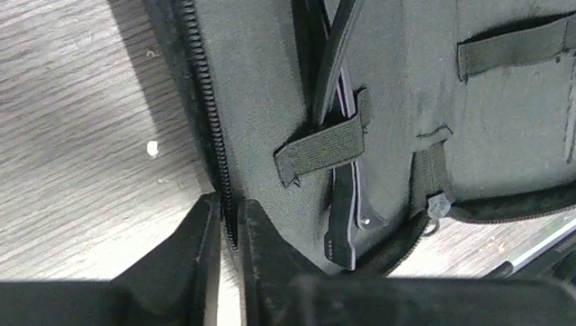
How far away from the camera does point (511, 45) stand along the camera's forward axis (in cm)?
19.2

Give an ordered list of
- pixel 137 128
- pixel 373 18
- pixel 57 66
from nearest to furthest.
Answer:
pixel 57 66 → pixel 137 128 → pixel 373 18

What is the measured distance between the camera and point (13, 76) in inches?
4.29

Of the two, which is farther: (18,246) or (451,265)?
(451,265)

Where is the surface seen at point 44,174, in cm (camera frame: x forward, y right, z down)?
(12.5, -6.7, 0.3)

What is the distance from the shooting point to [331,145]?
0.537 ft

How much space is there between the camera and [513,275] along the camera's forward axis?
13.63 inches

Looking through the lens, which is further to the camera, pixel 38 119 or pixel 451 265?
pixel 451 265

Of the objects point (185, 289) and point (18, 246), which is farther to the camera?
point (18, 246)

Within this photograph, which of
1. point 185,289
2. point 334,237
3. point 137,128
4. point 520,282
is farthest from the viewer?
point 334,237

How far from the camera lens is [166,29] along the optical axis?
0.402 feet

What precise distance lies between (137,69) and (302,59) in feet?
0.165

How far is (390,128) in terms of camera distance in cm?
18.5

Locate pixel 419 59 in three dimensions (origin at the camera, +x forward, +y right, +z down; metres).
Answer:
(0.176, 0.046, -0.037)

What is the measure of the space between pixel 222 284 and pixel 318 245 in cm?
4.2

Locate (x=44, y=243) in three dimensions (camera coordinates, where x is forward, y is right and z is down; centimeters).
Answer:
(13.5, -7.2, 2.4)

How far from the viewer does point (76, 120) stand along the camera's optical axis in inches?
4.85

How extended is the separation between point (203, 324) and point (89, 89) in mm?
69

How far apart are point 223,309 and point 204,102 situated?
97 mm

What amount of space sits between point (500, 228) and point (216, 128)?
22.4 cm

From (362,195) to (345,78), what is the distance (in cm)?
5.3

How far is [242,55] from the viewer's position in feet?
0.444

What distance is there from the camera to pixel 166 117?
139 mm
